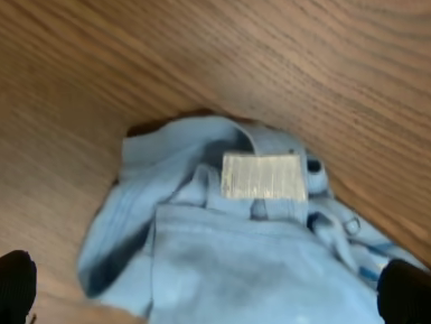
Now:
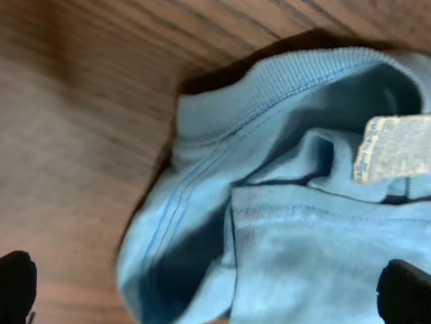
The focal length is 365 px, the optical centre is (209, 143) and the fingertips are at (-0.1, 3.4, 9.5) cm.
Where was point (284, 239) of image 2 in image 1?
[189, 243]
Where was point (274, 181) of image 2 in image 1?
[181, 200]
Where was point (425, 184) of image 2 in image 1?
[277, 208]
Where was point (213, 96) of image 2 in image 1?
[142, 140]
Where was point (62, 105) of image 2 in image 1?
[56, 139]
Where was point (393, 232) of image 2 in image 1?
[262, 245]
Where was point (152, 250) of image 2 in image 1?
[104, 247]
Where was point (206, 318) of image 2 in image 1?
[130, 296]
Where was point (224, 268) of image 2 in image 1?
[143, 254]
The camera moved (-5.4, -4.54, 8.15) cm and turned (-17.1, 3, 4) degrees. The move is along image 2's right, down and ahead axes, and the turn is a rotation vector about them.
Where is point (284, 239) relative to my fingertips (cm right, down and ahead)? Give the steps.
Same point in image 1: (189, 243)
Lens distortion: small
Corrected for the turn = (189, 243) rotated by (17.1, -3, -4) degrees = (174, 134)
Parallax in x = 174 - 284 = -110 px
Pixels from centre = 174 - 209 = -35 px
Depth = (focal length * move right - pixels from centre * move ahead) / parallax = (365 * (-5.4) - (-35) * 8.15) / (-110) = (-1971 - (-285.25)) / (-110) = -1685.75 / (-110) = 15.3 cm
Right of the camera = (x - centre x) * depth / focal length = (284 - 209) * 15.3 / 365 = 3.1 cm
Down from the camera = (y - centre y) * depth / focal length = (239 - 143) * 15.3 / 365 = 4.0 cm
From the fingertips = (right, down, depth) - fingertips = (3.1, 4.0, 15.3) - (-0.1, 3.4, 9.5) = (3.2, 0.6, 5.8) cm
Between the fingers? no
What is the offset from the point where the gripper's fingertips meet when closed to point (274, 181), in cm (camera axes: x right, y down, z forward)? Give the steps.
Same point in image 1: (181, 200)
Lens distortion: small
Corrected for the turn = (181, 200) rotated by (17.1, -3, -4) degrees = (162, 93)
Parallax in x = 162 - 274 = -112 px
Pixels from centre = 162 - 209 = -47 px
Depth = (focal length * move right - pixels from centre * move ahead) / parallax = (365 * (-5.4) - (-47) * 8.15) / (-112) = (-1971 - (-383.05)) / (-112) = -1587.95 / (-112) = 14.2 cm
Right of the camera = (x - centre x) * depth / focal length = (274 - 209) * 14.2 / 365 = 2.5 cm
Down from the camera = (y - centre y) * depth / focal length = (181 - 143) * 14.2 / 365 = 1.5 cm
From the fingertips = (right, down, depth) - fingertips = (2.5, 1.5, 14.2) - (-0.1, 3.4, 9.5) = (2.6, -1.9, 4.7) cm
Between the fingers? no
